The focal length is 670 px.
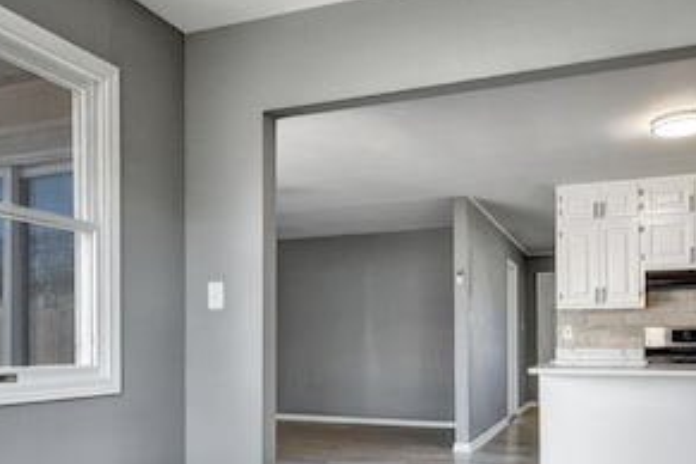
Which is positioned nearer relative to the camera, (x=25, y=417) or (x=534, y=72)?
(x=25, y=417)

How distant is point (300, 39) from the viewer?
320cm

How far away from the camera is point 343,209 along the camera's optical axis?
7.53m

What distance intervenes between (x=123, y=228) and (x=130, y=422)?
842mm

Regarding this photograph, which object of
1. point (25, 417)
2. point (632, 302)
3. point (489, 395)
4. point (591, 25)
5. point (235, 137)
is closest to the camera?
point (25, 417)

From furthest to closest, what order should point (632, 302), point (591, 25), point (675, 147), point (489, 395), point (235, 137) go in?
point (489, 395), point (632, 302), point (675, 147), point (235, 137), point (591, 25)

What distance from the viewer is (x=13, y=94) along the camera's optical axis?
8.41ft

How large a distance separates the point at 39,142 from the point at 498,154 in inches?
142

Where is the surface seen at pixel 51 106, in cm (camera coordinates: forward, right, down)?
(273, -120, -49)

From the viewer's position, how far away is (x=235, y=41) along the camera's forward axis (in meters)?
3.33

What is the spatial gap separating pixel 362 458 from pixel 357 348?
2.91 meters

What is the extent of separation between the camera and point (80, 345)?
2693 mm

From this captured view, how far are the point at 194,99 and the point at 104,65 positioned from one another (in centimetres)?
56

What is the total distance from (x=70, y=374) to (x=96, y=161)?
35.3 inches

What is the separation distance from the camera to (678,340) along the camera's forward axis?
20.1 feet

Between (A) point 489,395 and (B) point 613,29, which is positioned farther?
(A) point 489,395

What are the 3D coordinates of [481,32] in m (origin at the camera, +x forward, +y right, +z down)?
(2.88, 0.54, -0.79)

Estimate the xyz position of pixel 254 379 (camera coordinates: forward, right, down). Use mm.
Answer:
(3050, -442, 697)

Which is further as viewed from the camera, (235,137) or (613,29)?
(235,137)

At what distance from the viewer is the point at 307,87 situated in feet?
10.3

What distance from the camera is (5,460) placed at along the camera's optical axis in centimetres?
219

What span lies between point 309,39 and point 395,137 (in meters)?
1.75

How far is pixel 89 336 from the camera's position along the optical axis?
2.72 m
